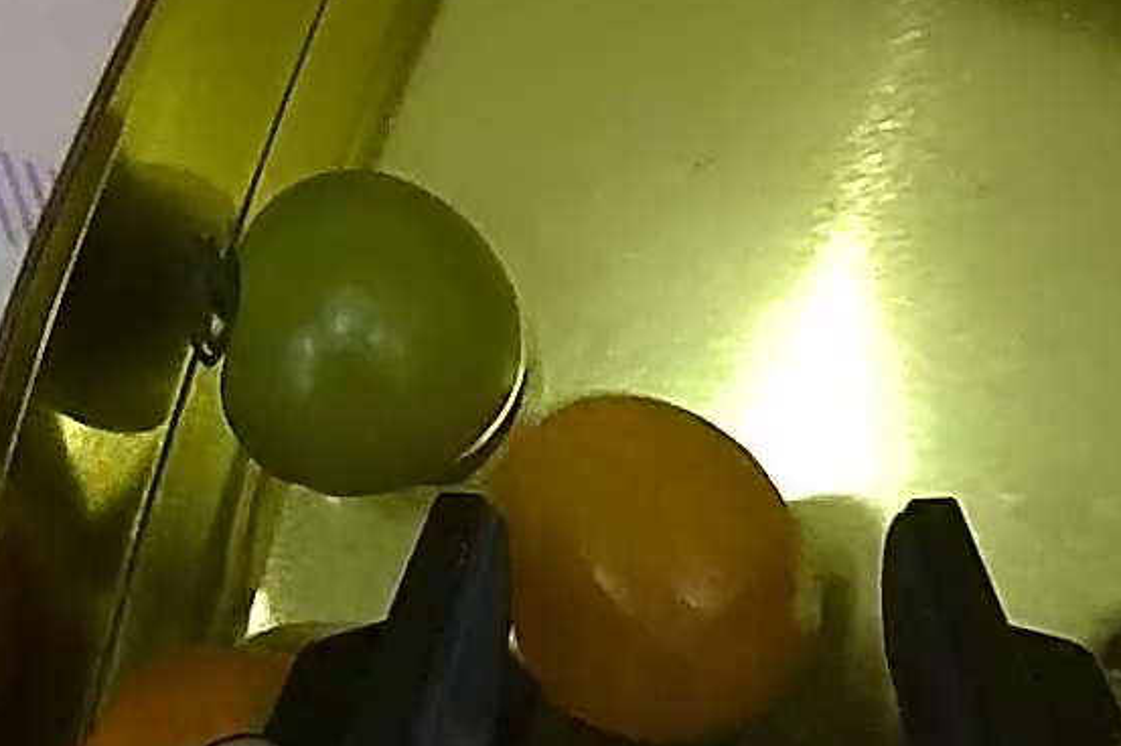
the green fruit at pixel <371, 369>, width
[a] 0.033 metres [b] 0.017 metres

a

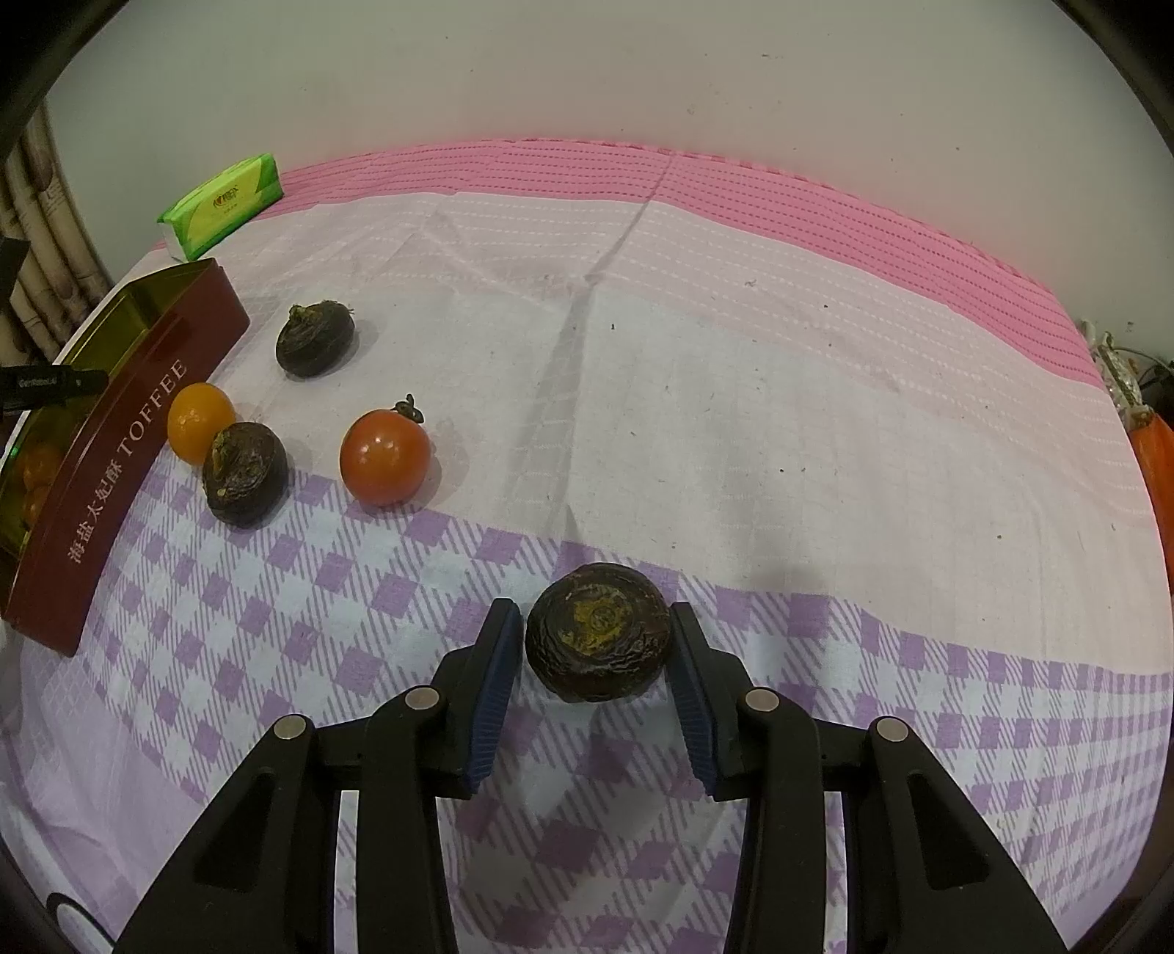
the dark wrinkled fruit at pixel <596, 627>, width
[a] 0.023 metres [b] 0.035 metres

b

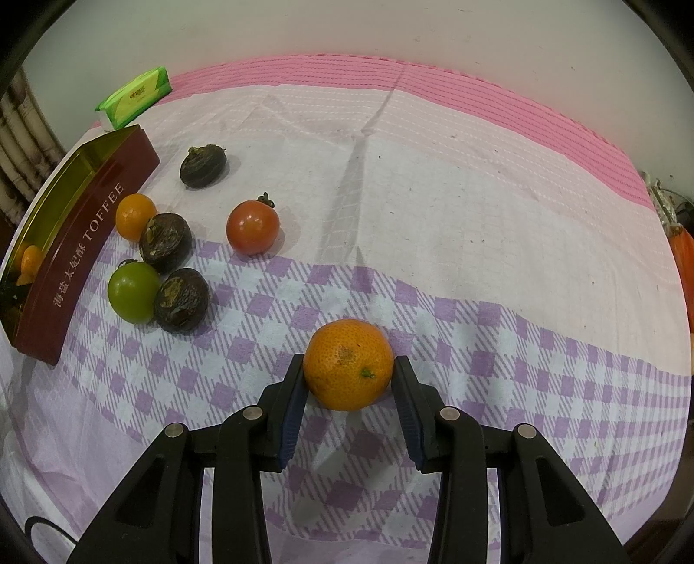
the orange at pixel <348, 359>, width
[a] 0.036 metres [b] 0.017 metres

a

